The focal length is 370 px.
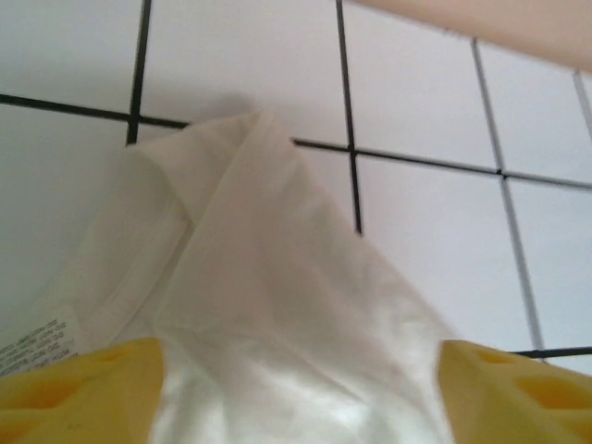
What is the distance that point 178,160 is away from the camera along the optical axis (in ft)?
0.49

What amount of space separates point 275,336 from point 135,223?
0.224 ft

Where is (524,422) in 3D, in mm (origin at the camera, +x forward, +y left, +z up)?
(60, -38, -33)

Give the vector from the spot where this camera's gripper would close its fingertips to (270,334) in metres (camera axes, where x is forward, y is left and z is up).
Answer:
(0.048, 0.011, -0.009)

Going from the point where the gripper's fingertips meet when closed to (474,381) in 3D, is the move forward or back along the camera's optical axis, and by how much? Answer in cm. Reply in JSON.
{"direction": "back", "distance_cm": 1.7}

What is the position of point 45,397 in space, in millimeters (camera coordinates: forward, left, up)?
(72, 50, -34)

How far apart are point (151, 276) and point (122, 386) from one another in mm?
62

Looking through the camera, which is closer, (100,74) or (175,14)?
(100,74)

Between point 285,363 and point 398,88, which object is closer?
point 285,363

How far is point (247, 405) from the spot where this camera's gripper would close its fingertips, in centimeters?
5.3

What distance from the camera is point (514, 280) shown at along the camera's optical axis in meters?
0.19

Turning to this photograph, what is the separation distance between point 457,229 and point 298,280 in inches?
3.67

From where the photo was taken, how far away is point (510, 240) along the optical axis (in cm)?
20.1

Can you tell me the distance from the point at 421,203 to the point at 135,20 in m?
0.16

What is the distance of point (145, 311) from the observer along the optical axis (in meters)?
0.13

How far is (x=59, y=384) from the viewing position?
0.07 m

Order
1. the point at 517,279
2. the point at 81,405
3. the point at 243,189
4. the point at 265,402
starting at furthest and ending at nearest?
the point at 517,279 > the point at 243,189 > the point at 265,402 > the point at 81,405

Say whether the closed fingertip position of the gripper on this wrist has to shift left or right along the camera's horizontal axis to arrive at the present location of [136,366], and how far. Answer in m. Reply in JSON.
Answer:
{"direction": "left", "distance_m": 0.036}

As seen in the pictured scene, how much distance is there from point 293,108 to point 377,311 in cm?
10.2

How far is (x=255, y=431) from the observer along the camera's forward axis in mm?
130

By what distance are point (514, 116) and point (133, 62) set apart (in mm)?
224

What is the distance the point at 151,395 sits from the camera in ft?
0.29

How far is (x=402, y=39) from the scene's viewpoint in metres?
0.22

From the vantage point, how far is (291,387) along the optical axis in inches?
5.47

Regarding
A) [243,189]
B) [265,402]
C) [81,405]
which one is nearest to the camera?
[81,405]

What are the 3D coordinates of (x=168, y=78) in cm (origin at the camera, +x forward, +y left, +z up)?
(15.7, 5.4, 6.3)

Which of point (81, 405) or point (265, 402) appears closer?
point (81, 405)
